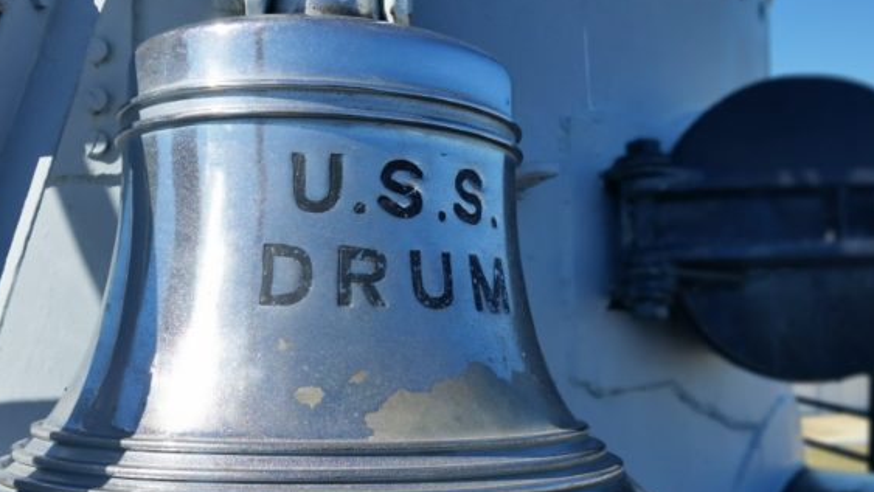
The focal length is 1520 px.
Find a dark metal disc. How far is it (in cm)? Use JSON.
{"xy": [821, 291], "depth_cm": 103.1}
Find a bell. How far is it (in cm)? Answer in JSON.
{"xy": [306, 376], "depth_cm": 64.7}
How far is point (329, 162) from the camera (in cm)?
66.7
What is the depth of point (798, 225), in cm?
100.4
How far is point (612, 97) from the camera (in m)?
0.987
